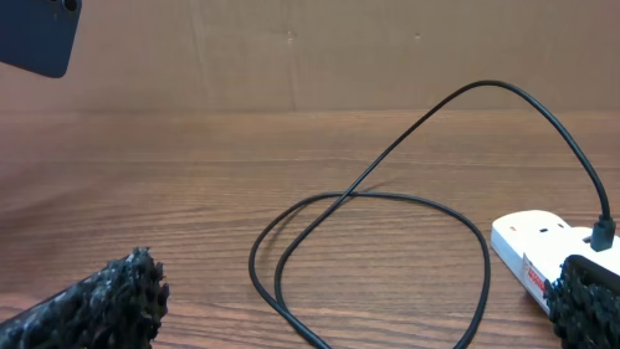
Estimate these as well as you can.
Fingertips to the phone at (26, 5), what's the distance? 13.4 inches
